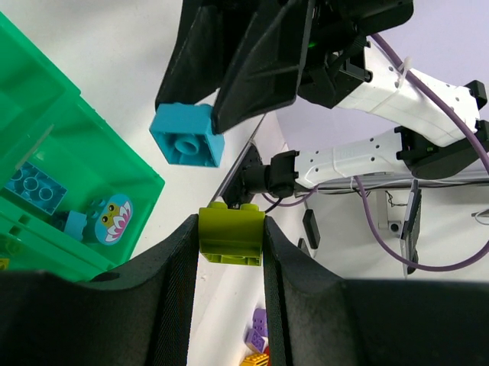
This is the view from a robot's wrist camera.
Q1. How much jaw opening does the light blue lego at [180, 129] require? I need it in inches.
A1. around 1.5 in

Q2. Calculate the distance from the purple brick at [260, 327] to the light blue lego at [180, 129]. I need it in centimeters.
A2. around 67.1 cm

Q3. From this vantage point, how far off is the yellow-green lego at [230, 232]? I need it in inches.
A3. around 5.6 in

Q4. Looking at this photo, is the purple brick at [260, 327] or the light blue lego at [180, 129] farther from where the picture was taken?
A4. the purple brick

